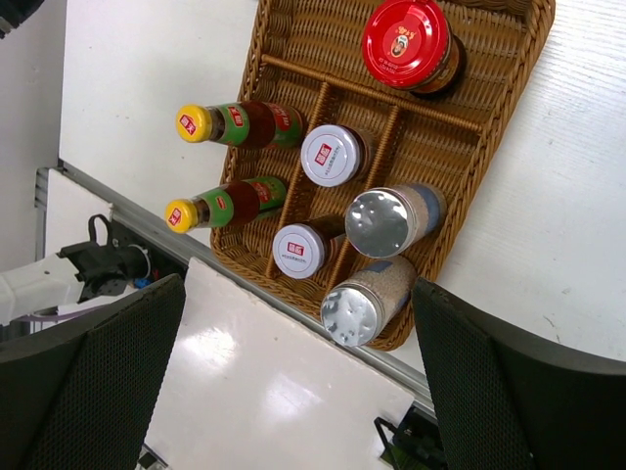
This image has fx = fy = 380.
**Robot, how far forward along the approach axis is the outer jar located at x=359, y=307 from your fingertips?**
The outer jar located at x=359, y=307 is 8.7 centimeters ahead.

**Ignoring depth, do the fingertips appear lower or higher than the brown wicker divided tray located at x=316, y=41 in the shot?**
In the shot, the fingertips appear lower than the brown wicker divided tray located at x=316, y=41.

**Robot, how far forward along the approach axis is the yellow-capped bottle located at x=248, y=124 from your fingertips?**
The yellow-capped bottle located at x=248, y=124 is 24.8 centimeters ahead.

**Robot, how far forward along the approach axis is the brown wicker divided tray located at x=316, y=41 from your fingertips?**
The brown wicker divided tray located at x=316, y=41 is 39.6 centimeters ahead.

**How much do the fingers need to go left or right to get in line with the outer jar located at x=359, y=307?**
That's 4.7 centimeters to the right.

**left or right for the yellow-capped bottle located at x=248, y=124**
Left for the yellow-capped bottle located at x=248, y=124.

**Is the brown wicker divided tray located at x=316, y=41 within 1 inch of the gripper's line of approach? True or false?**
False.

